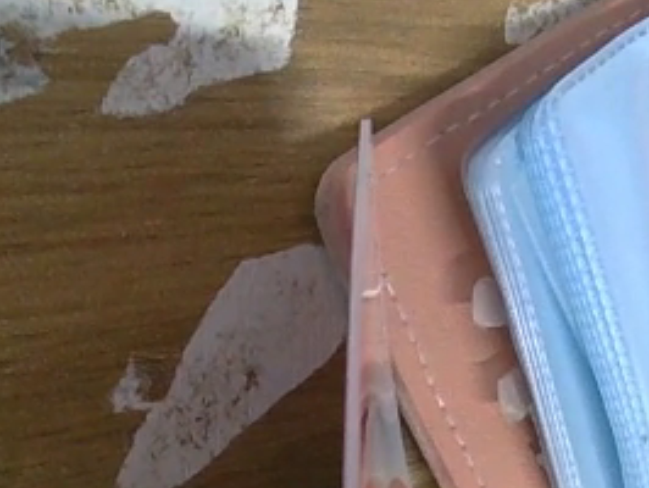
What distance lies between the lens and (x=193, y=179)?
0.09m

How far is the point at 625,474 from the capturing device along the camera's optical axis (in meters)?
0.12

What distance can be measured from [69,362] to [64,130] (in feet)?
0.07

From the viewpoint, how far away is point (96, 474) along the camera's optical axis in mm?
94

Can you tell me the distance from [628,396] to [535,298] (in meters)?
0.02

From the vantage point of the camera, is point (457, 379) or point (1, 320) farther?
point (457, 379)

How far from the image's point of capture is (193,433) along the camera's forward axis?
0.10 metres

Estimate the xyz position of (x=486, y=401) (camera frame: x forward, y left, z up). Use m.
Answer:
(0.117, -0.020, -0.020)

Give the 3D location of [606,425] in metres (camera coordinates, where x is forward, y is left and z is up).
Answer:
(0.118, -0.036, -0.023)

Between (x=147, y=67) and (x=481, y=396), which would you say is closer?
(x=147, y=67)

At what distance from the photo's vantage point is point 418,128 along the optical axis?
10.5 centimetres

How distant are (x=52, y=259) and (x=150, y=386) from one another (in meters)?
0.02

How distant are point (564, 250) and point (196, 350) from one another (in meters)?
0.04

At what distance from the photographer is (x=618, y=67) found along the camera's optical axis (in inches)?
4.25

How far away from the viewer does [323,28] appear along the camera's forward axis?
0.10 meters

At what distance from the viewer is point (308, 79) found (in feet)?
0.32

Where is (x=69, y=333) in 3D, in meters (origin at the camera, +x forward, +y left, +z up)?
(0.090, 0.024, -0.008)

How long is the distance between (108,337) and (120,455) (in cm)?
1.2

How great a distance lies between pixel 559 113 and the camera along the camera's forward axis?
0.337 ft

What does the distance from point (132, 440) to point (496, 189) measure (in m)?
0.05
